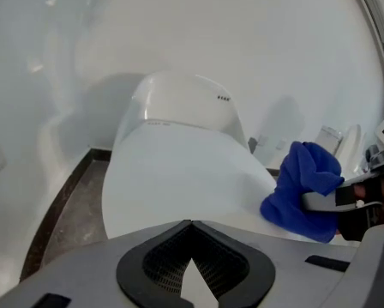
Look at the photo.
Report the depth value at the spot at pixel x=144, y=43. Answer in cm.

Roughly 52 centimetres.

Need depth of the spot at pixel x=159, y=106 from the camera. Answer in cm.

About 41 centimetres.

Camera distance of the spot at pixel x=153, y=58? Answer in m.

I'd estimate 0.57 metres.

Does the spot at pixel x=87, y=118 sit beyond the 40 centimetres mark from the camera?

Yep

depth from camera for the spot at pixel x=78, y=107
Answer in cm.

58 centimetres from the camera.

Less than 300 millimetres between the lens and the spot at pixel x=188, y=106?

Nope

